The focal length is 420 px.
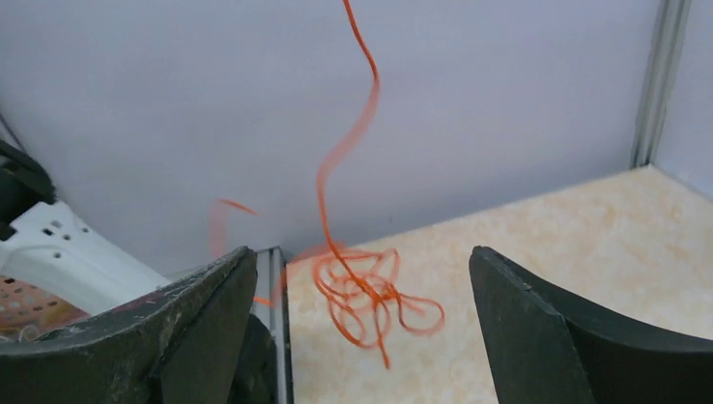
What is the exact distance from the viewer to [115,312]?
0.293 ft

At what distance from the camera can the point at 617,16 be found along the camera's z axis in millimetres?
650

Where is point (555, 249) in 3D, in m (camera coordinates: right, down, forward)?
(0.308, 0.074, 0.632)

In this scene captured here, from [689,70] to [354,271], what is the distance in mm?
650

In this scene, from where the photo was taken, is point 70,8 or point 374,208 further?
point 374,208

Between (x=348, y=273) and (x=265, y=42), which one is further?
(x=348, y=273)

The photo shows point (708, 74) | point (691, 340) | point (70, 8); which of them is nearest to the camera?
point (691, 340)

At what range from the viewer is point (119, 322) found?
8.3cm

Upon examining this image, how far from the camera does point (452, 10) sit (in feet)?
1.980

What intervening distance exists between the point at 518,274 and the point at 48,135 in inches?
27.26

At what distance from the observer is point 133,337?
75 millimetres

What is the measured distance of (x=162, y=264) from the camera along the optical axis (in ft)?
2.447

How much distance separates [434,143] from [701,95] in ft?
1.464

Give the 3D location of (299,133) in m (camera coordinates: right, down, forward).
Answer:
(-0.088, -0.108, 0.664)

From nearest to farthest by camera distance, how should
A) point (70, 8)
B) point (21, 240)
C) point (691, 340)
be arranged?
point (691, 340) → point (21, 240) → point (70, 8)

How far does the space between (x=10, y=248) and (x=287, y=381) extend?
1.083ft

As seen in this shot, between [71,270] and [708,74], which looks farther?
[708,74]

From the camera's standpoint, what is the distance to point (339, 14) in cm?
58.1

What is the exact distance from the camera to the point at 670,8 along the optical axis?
0.640 metres

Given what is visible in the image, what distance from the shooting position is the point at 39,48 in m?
0.542

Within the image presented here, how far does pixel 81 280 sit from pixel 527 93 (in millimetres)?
669

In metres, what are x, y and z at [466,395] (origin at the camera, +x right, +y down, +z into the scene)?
(0.126, 0.223, 0.475)

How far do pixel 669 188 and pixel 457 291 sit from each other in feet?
1.423
